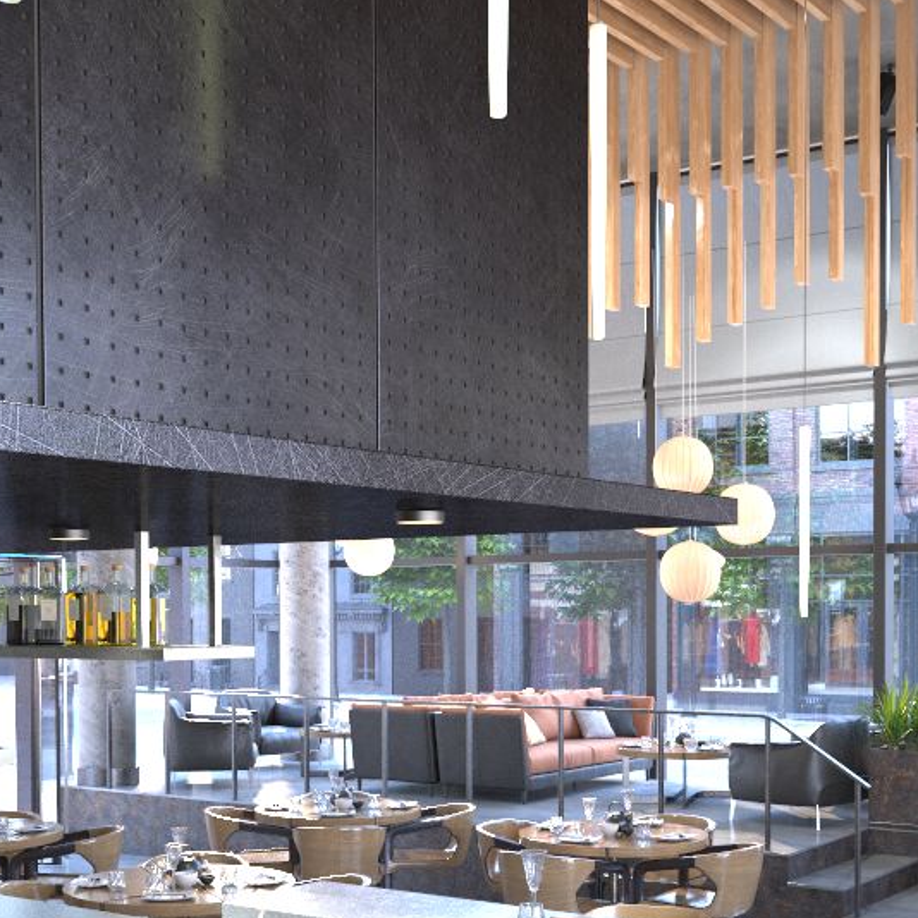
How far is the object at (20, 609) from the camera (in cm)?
548.3
